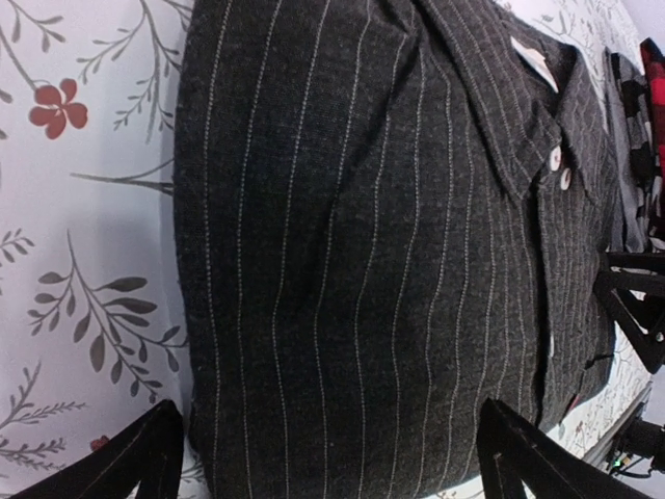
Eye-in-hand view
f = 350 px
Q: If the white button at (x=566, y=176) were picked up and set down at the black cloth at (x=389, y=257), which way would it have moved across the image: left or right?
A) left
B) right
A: A
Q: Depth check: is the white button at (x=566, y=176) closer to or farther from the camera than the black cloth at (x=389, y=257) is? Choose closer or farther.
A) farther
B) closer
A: A
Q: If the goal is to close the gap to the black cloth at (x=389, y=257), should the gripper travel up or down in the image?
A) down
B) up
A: B
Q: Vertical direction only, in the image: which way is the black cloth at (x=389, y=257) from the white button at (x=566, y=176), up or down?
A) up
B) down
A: B
